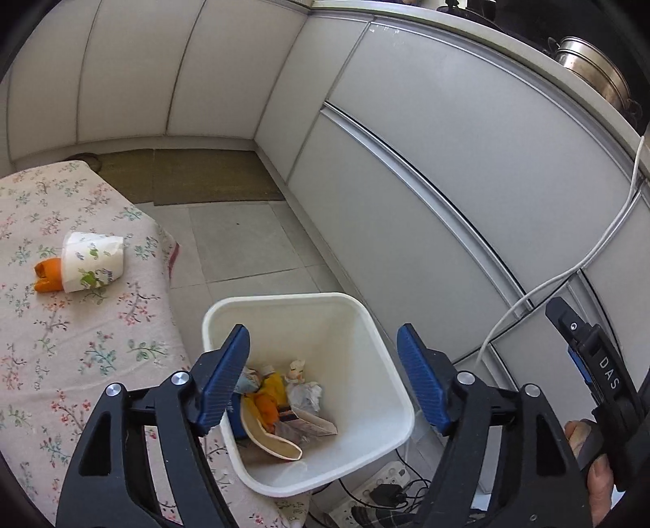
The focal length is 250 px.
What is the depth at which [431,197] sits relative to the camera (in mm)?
444

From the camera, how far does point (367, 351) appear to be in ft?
1.10

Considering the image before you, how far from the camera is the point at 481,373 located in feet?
1.27

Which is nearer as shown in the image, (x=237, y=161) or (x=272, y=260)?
(x=272, y=260)

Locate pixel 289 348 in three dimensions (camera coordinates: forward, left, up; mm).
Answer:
(412, 61, -142)

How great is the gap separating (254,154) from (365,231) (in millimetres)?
760

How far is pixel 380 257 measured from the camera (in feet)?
1.86

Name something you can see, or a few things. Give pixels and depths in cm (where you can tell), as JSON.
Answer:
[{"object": "brown mat", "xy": [203, 175], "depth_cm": 81.4}, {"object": "white trash bin", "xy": [368, 325], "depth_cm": 34.1}, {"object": "white cable", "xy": [556, 279]}, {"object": "tipped white paper cup", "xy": [94, 262]}, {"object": "floral tablecloth", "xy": [61, 345]}, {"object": "power strip", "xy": [371, 484]}]

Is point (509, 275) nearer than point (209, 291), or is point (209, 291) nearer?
point (509, 275)

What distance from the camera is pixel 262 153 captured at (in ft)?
3.31

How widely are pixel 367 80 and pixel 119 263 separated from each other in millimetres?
638

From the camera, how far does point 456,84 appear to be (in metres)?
0.34

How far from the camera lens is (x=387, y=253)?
0.55 metres

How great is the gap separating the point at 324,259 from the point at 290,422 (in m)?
0.52

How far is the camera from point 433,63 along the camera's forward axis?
35.9cm

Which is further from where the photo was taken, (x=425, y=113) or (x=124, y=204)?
(x=425, y=113)

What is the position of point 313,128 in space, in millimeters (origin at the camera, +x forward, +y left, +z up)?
(678, 33, 415)

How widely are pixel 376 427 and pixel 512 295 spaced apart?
310 mm
